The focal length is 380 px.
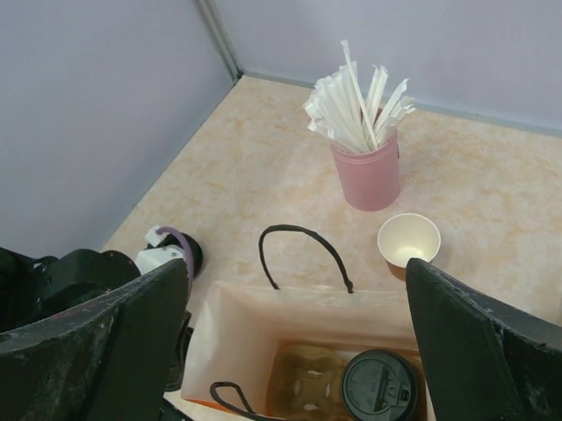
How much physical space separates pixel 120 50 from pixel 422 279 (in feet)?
2.75

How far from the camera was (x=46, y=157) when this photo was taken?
742 mm

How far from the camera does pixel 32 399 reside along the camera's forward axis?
6.5cm

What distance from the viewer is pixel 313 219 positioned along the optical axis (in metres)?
0.71

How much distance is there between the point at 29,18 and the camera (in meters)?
0.65

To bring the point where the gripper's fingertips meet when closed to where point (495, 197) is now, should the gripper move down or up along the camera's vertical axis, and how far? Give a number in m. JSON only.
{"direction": "up", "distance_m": 0.043}

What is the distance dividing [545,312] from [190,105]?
872mm

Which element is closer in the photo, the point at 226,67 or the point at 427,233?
the point at 427,233

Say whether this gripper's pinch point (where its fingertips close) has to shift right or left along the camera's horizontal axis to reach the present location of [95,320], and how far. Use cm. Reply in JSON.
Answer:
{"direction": "left", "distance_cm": 4.8}

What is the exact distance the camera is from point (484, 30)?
60.7cm

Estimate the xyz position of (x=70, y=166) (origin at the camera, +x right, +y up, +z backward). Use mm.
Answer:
(-418, 88, -783)

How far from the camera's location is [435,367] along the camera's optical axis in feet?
0.37

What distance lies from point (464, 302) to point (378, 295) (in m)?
0.28

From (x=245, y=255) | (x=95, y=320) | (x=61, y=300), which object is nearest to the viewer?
(x=95, y=320)

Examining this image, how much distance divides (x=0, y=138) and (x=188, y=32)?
0.46 m

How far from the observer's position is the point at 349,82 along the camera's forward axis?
0.57m

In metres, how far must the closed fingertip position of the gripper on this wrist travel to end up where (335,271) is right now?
0.51

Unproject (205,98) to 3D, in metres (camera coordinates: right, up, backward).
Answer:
(-0.196, 0.295, -1.015)

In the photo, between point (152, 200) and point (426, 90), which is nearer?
point (426, 90)

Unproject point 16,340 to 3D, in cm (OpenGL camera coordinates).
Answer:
(-5.0, -2.5, -7.4)

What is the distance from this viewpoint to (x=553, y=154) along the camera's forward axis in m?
0.64

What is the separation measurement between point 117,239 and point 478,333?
2.751 feet

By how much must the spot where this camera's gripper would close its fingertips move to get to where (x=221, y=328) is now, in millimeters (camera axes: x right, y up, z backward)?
(-66, -98, -240)

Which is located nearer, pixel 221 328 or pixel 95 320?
pixel 95 320

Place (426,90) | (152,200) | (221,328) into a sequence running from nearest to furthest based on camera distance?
(221,328) < (426,90) < (152,200)

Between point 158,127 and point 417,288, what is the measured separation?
0.89 metres

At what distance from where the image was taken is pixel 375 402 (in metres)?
0.41
